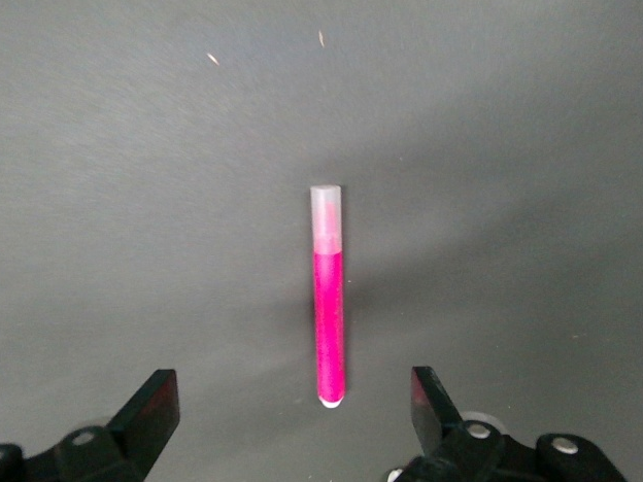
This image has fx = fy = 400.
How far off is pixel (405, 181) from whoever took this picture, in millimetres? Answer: ~217 millimetres
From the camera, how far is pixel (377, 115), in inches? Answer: ~8.2 inches
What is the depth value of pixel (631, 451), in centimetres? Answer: ~26.7 centimetres
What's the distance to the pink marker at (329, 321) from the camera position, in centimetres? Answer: ~22.6 centimetres
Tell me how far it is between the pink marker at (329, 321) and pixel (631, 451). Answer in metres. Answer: ~0.229 metres
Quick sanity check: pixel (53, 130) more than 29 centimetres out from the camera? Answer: no
